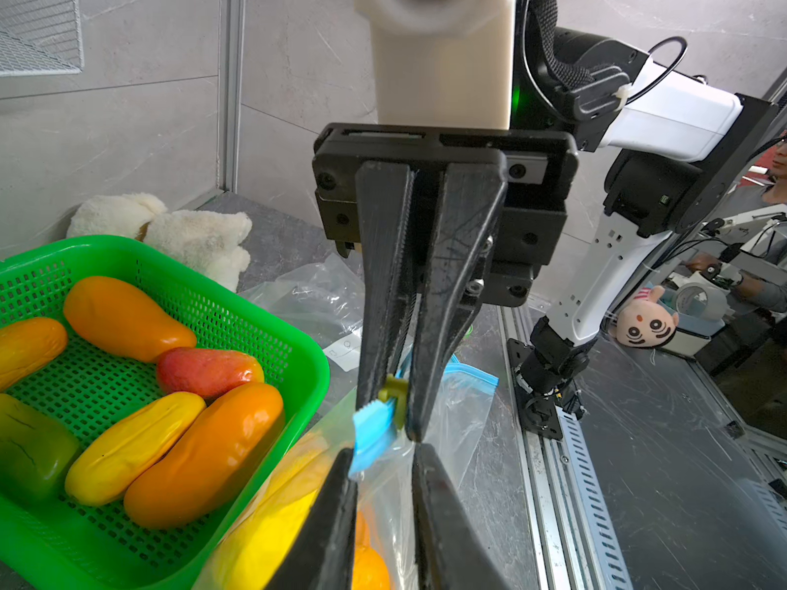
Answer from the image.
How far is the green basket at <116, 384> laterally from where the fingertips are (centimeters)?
left: 31.6cm

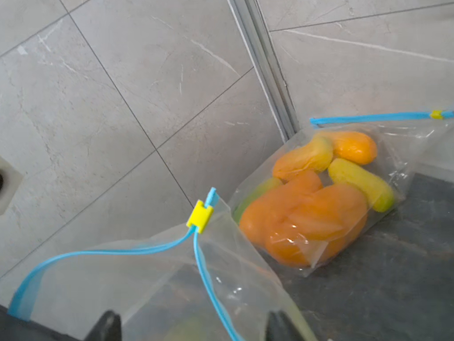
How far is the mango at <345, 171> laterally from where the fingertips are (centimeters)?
right: 22.5cm

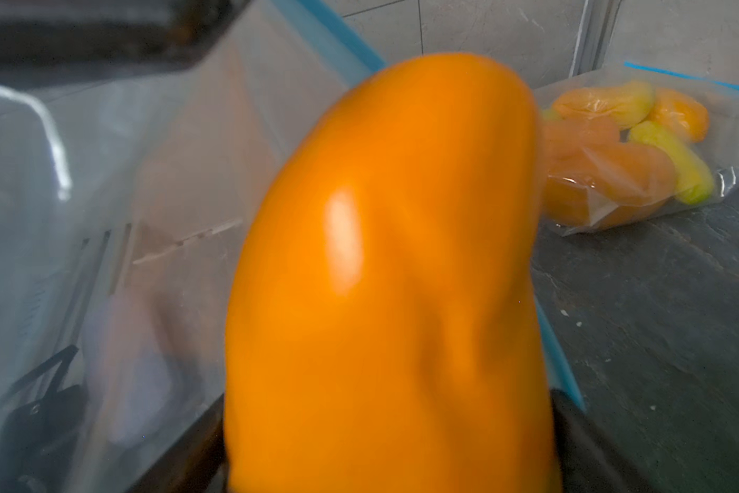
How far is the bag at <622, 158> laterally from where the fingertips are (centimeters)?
right: 20.1cm

